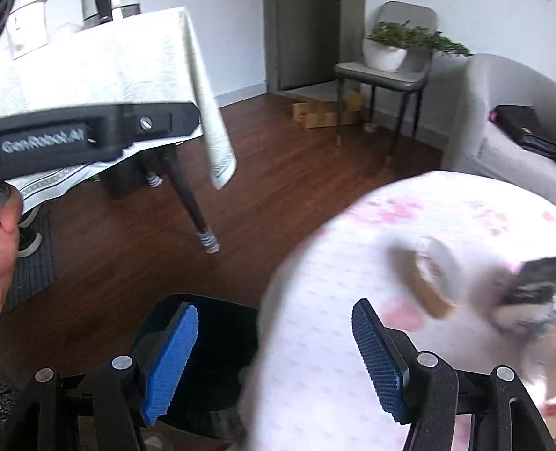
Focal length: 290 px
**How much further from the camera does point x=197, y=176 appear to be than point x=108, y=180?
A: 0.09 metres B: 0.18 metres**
B

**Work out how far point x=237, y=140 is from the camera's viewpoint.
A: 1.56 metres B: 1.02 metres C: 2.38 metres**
A

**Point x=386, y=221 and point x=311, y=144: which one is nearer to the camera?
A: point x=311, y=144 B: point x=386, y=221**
B

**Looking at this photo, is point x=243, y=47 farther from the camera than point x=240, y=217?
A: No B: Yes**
B

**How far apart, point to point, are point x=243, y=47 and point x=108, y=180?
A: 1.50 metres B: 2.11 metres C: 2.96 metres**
A

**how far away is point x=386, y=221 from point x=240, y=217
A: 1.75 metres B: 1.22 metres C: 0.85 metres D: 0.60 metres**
C

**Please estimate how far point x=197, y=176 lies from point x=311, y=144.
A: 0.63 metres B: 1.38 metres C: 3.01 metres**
A

